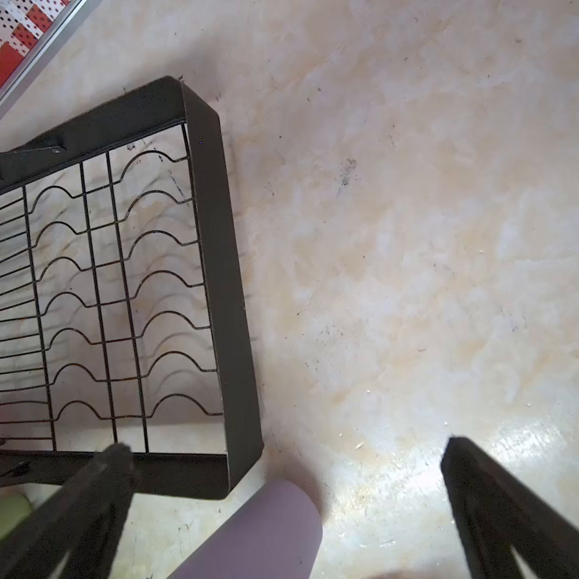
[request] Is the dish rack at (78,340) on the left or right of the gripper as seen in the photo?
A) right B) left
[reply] B) left
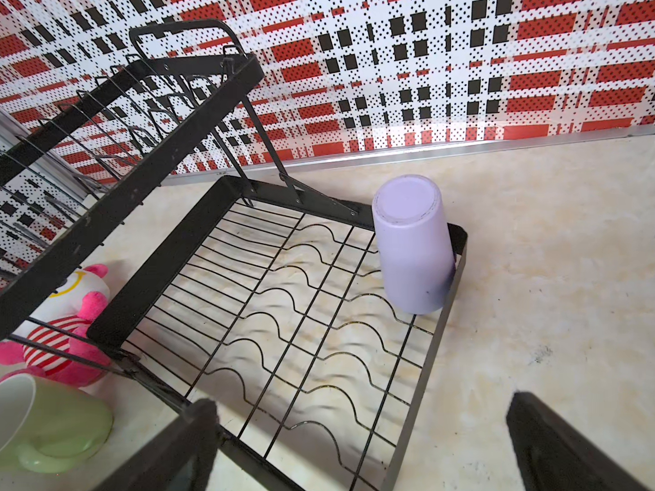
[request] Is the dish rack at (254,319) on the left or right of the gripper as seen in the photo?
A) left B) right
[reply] A) left
